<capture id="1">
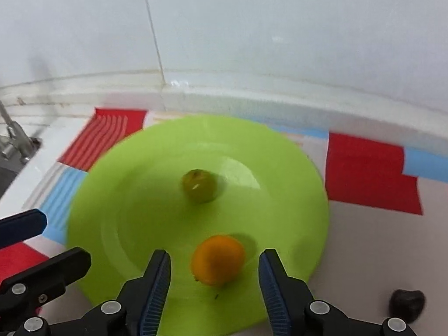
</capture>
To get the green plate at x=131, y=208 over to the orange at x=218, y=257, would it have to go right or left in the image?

Right.

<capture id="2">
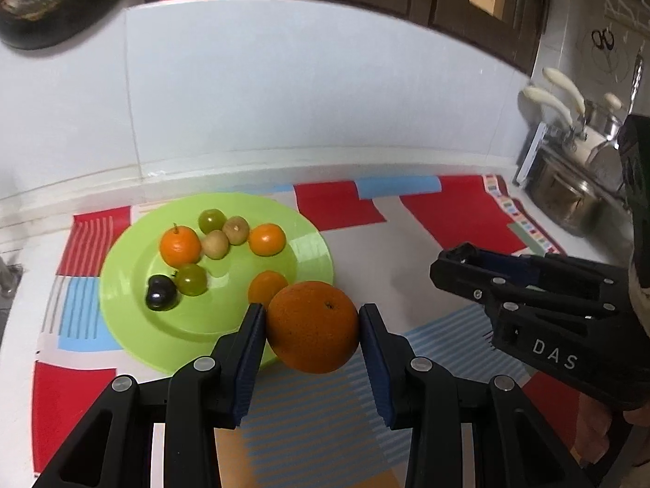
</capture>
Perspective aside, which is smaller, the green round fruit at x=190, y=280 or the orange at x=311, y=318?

The green round fruit.

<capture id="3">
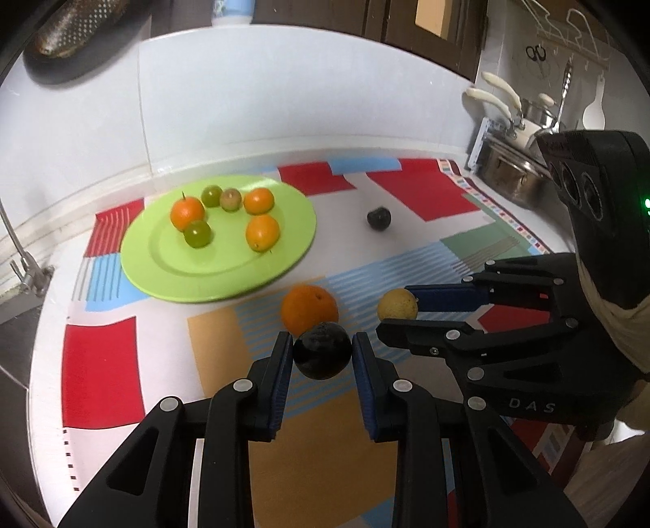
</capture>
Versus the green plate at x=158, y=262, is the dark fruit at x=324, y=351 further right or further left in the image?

Right.

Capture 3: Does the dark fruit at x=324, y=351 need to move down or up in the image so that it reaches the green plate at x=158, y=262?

Up.

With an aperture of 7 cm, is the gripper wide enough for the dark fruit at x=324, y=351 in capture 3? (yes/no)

Yes.

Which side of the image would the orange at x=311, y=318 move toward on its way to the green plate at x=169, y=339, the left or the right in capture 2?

Left.

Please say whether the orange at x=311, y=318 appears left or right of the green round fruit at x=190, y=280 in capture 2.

Right.

